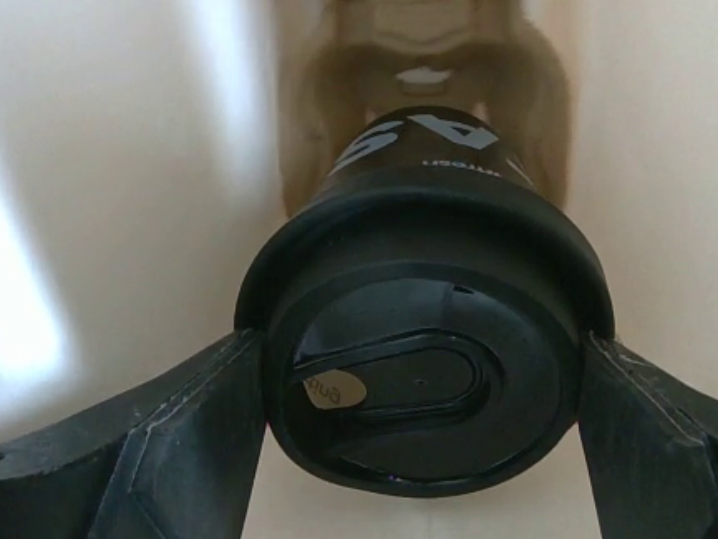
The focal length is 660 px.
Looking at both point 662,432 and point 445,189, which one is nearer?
point 662,432

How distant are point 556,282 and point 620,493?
0.143ft

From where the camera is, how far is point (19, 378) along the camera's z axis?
0.239 metres

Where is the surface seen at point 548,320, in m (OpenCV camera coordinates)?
(0.039, 0.010, 0.131)

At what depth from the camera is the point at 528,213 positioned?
0.134 meters

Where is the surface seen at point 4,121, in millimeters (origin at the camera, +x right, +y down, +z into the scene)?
(-108, -45, 205)

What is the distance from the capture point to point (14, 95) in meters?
0.204

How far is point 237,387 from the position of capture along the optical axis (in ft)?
0.418

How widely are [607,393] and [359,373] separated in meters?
0.053

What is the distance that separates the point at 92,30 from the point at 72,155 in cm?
4.0

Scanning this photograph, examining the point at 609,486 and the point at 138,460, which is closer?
the point at 138,460

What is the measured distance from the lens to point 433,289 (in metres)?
0.132

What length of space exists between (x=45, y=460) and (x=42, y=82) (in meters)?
0.161

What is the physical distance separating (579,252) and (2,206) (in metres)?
0.179

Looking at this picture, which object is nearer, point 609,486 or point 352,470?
point 609,486

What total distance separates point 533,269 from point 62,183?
160mm

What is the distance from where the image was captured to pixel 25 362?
0.780ft

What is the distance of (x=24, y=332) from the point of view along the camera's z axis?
0.234 metres

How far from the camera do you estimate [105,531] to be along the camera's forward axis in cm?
8.6

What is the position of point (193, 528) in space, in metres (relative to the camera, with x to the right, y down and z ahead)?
(-0.026, 0.042, 0.111)

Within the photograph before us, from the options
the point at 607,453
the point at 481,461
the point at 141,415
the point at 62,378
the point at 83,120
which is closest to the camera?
the point at 141,415

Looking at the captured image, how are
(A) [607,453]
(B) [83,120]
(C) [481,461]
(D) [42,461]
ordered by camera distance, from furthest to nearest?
(B) [83,120], (C) [481,461], (A) [607,453], (D) [42,461]

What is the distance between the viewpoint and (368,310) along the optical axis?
137 millimetres
